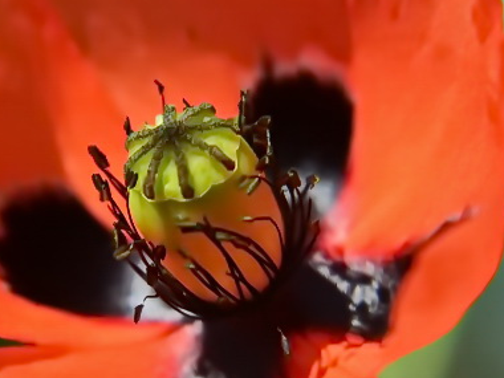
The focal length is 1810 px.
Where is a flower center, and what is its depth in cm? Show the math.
Location: (207, 210)
Opposite edges: (126, 124), (272, 295)
Size in the image = √((272 − 126)² + (295 − 124)²) = 225 px
Real size ≈ 1.9 cm
Distance = focal length × real size / size in the image = 1810 × 1.9 / 225 = 15.3 cm
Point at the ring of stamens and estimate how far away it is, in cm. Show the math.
Location: (219, 236)
Opposite edges: (92, 146), (288, 271)
Size in the image = √((288 − 92)² + (271 − 146)²) = 232 px
Real size ≈ 1.9 cm
Distance = focal length × real size / size in the image = 1810 × 1.9 / 232 = 14.8 cm
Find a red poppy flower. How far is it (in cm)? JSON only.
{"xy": [220, 36], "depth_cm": 16.3}
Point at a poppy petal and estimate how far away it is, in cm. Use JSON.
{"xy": [321, 17], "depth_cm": 15.7}
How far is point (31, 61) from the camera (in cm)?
16.3
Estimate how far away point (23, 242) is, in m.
0.158
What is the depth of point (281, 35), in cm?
16.1
